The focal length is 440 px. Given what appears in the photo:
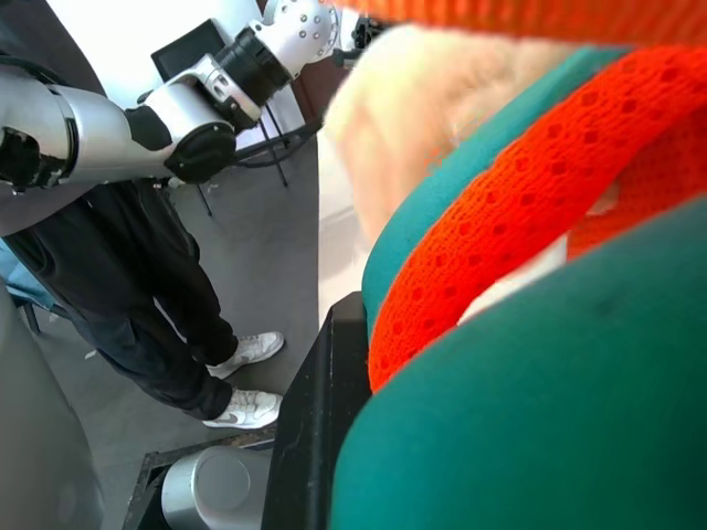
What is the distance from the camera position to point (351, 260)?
41.1 cm

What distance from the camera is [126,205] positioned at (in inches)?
32.39

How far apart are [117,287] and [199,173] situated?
580 millimetres

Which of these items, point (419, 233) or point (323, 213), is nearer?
point (419, 233)

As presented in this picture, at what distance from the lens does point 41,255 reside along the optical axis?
750mm

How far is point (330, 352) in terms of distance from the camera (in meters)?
0.072

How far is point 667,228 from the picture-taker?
52 mm

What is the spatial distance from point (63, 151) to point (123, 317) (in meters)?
0.668

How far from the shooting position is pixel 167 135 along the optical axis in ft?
1.110

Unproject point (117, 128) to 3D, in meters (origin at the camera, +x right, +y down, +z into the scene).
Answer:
(-0.166, -0.098, 0.311)

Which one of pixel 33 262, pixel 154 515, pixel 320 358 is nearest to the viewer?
pixel 320 358

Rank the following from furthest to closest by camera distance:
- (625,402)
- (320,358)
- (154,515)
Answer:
(154,515) → (320,358) → (625,402)

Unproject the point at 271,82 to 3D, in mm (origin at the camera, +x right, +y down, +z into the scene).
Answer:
(-65, -154, 366)

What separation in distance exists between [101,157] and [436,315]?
31.7 cm

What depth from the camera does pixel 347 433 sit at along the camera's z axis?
0.062 meters

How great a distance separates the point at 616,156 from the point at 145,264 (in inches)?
37.72

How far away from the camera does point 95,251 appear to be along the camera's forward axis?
0.785 m

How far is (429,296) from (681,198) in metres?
0.052

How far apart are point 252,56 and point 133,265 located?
2.132 ft

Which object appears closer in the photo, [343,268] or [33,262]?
[343,268]

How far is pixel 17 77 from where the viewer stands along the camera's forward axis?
0.260 meters

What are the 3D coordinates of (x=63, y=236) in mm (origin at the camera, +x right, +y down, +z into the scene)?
(-492, -47, 746)

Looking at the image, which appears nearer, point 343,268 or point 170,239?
point 343,268
